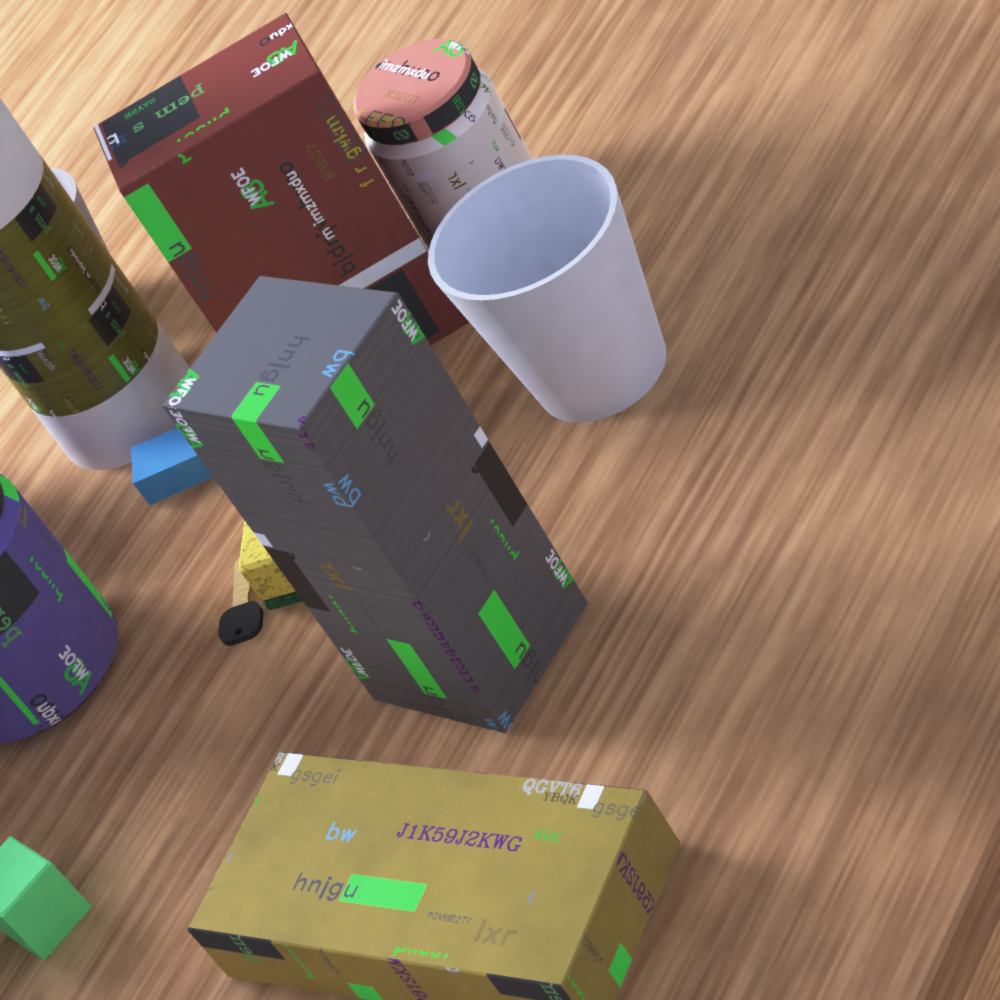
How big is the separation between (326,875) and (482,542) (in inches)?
5.70

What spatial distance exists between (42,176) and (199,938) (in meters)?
0.389

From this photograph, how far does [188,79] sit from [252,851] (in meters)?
0.374

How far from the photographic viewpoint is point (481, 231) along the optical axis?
3.911 ft

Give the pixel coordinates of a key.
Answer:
[240, 614]

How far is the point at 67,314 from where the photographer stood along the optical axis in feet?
4.122

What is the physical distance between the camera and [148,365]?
4.258 ft

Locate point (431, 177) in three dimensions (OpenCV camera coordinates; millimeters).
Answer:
(-33, -153, 1261)

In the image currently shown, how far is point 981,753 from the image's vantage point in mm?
978

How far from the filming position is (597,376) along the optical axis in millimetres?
1169

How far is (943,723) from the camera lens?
99.5 cm

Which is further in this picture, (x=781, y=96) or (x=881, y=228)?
(x=781, y=96)

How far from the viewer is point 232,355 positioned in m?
1.011

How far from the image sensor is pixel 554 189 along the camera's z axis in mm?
1187

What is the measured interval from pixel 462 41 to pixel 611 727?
0.518m

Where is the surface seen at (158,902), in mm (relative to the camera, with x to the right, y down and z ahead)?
(-142, 167, 1104)

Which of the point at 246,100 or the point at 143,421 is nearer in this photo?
the point at 246,100
